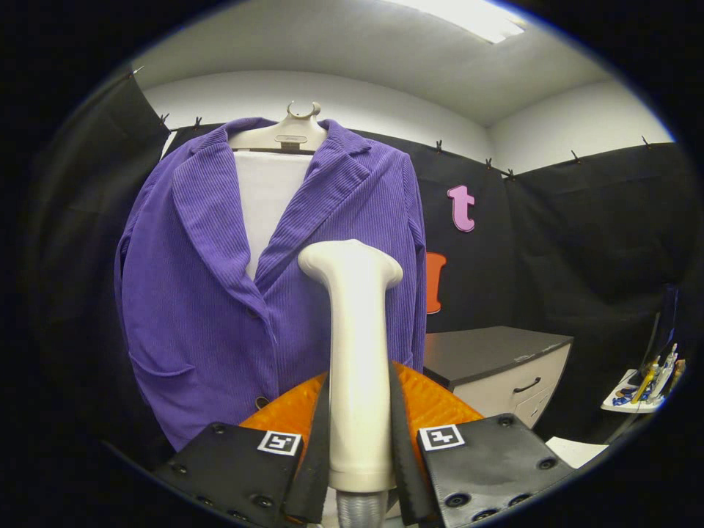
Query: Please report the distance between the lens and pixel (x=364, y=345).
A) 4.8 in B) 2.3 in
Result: A
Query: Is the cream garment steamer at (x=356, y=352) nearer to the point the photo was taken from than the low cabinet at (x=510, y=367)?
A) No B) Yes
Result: B
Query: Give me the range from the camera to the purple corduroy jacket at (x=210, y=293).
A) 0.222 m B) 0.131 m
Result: A
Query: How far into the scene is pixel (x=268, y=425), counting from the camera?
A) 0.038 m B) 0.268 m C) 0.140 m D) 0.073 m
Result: D
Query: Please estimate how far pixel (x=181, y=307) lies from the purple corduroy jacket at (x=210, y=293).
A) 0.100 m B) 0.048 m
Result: B
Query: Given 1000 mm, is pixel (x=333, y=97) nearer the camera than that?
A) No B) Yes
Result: A
